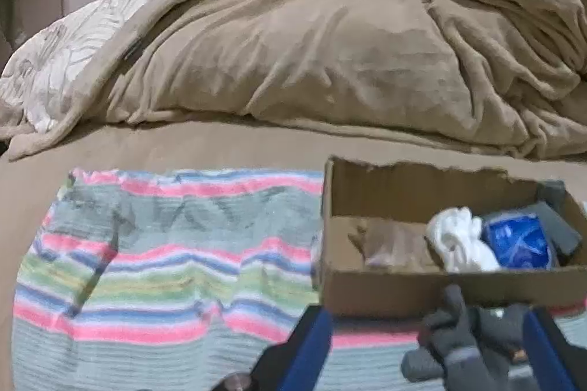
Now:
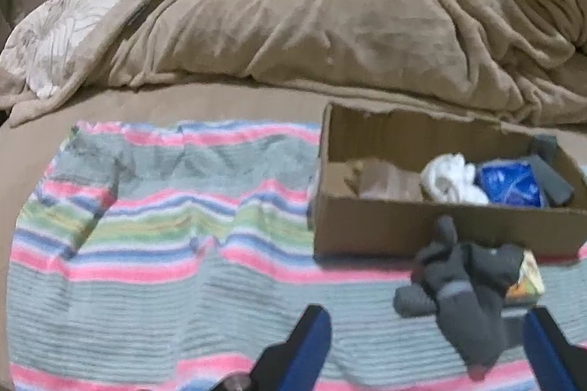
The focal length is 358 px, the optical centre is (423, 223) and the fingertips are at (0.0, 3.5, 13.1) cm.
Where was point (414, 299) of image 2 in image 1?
[422, 364]
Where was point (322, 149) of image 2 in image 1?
[325, 206]
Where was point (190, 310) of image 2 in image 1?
[198, 382]
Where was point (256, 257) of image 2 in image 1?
[261, 324]
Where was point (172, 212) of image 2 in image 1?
[174, 270]
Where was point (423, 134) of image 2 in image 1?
[428, 186]
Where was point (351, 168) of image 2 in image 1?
[355, 226]
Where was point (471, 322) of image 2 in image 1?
[479, 386]
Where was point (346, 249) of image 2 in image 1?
[352, 313]
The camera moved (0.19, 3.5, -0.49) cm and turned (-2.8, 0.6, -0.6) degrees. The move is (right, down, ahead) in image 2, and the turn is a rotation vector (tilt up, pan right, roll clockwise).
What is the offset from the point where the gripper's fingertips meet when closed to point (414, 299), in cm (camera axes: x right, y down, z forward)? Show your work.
Match in image 1: (422, 364)
Lens distortion: too large to triangulate
Depth by eye ≈ 25.2 cm
Right of the camera = (x − centre x) × depth ÷ focal length = (414 − 423) × 25.2 ÷ 358 = -0.6 cm
Down from the camera = (y − centre y) × depth ÷ focal length = (299 − 223) × 25.2 ÷ 358 = 5.3 cm
Offset = (right, down, depth) − fingertips = (-0.6, 5.3, 25.2) − (0.0, 3.5, 13.1) = (-0.6, 1.8, 12.1) cm
If I closed now, would that point be between the fingertips? no
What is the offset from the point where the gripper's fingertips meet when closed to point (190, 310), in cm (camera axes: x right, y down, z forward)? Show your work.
Match in image 1: (198, 382)
Lens distortion: too large to triangulate
Depth by eye ≈ 18.2 cm
Right of the camera ≈ -14.4 cm
Down from the camera ≈ 5.4 cm
Offset = (right, down, depth) − fingertips = (-14.4, 5.4, 18.2) − (0.0, 3.5, 13.1) = (-14.4, 1.9, 5.1) cm
If I closed now, would that point be between the fingertips? no
